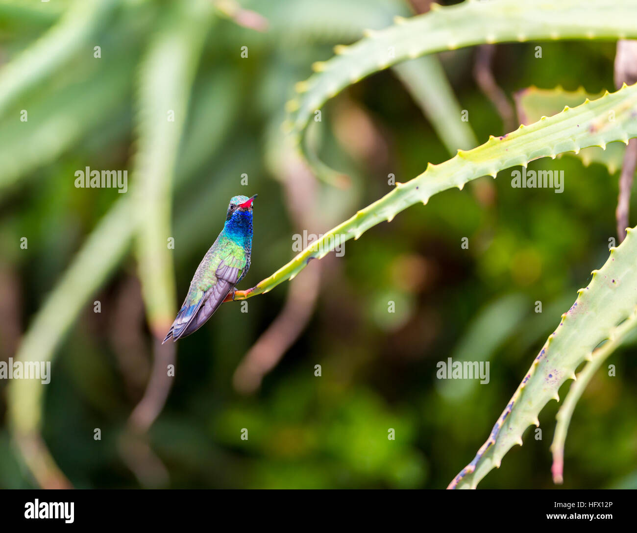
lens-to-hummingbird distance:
43.9 centimetres
